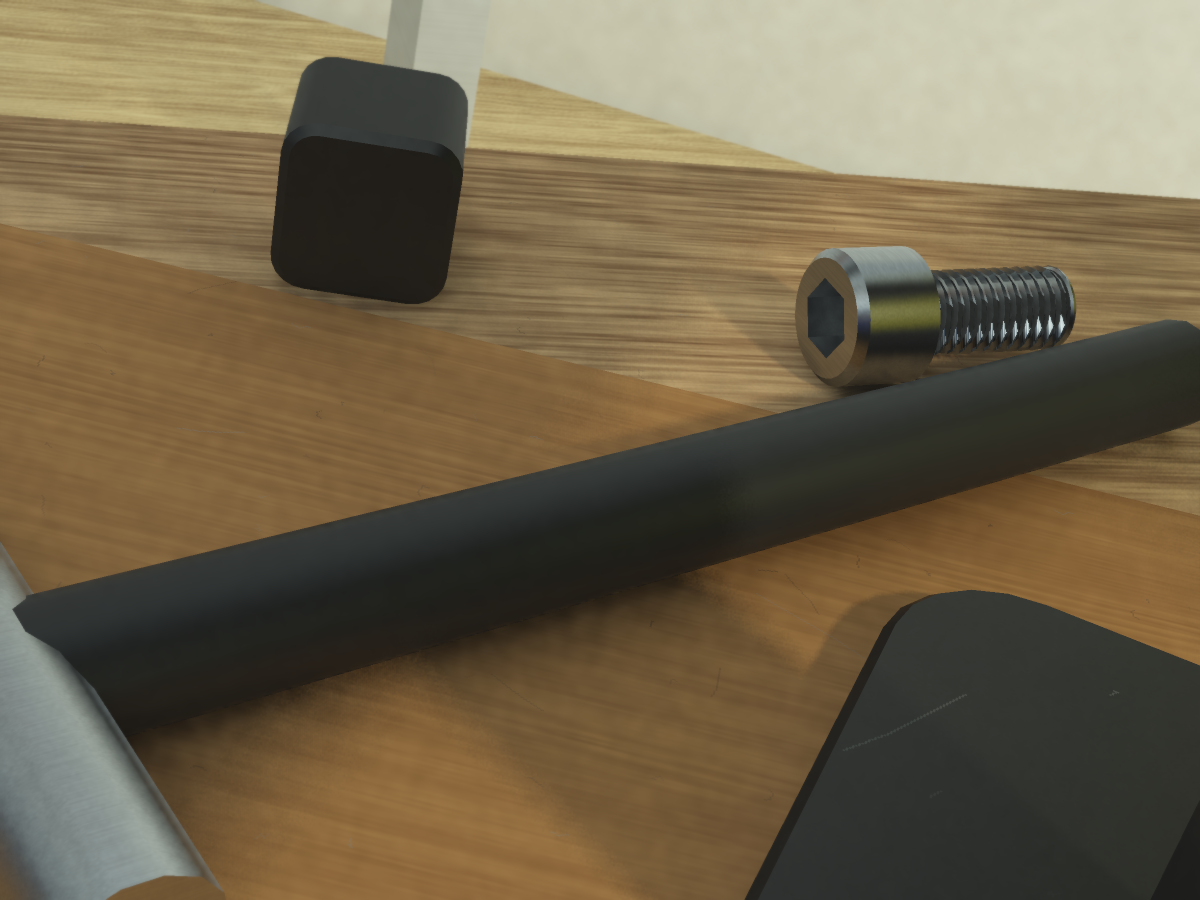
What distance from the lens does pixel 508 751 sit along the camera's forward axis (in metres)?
0.316

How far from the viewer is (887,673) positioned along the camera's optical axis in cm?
33.5

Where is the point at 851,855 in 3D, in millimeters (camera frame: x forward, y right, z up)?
(296, 39, -63)

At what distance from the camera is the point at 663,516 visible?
343 millimetres

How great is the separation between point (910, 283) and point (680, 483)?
0.329ft

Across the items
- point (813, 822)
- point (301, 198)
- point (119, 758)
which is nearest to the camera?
point (119, 758)

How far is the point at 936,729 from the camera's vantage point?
0.325 m

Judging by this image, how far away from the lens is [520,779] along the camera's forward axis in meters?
0.311

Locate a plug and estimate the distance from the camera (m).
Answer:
(370, 181), 0.410 m

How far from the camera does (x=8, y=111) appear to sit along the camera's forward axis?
235.4 cm

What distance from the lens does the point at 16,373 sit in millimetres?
379

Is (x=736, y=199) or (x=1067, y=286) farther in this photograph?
(x=736, y=199)

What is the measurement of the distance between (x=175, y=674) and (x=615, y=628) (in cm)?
8.8

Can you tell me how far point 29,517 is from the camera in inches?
13.49

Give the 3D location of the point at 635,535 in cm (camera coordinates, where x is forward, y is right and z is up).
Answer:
(33.9, 0.6, -1.5)

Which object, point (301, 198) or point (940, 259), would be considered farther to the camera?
point (940, 259)
